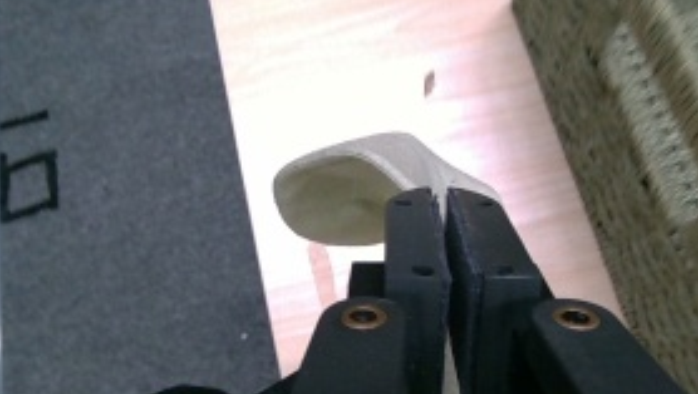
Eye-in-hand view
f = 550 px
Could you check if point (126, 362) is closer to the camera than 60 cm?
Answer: no
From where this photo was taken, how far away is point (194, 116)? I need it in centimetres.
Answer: 108.3 cm
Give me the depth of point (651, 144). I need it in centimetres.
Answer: 19.5 cm
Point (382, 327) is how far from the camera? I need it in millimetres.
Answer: 73 mm
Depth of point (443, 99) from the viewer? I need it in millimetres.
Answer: 300 mm
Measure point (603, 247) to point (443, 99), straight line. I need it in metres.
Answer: 0.116 m
